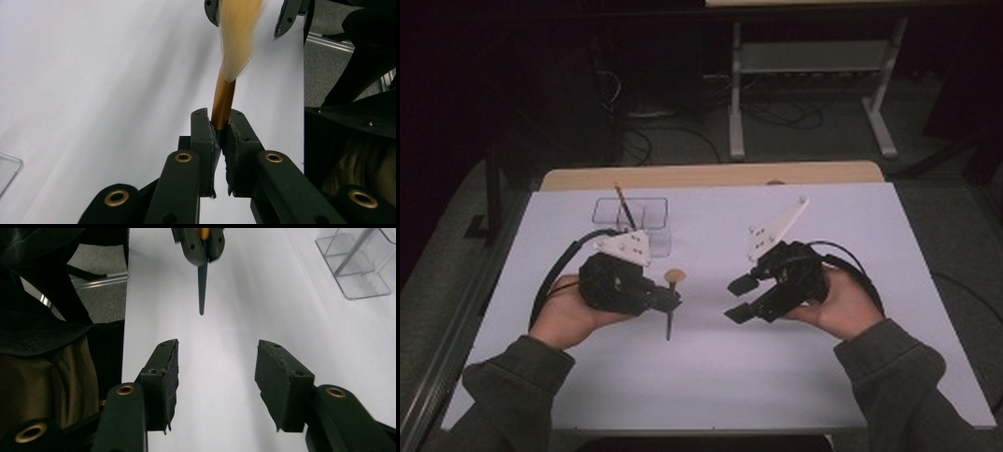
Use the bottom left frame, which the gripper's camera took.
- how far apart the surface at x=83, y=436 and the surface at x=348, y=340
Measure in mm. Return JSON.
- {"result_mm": 288}
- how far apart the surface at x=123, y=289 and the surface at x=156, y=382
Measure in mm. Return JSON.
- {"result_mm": 1286}
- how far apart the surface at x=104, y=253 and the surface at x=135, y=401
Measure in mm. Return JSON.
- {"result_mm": 1519}
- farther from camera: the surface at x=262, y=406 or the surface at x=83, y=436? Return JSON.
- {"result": "surface at x=262, y=406"}
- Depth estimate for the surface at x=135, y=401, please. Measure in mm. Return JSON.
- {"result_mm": 64}
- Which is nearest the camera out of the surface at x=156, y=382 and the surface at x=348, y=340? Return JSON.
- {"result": "surface at x=156, y=382"}
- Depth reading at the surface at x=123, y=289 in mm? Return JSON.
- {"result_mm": 1238}
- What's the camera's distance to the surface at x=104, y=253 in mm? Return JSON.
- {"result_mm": 1330}
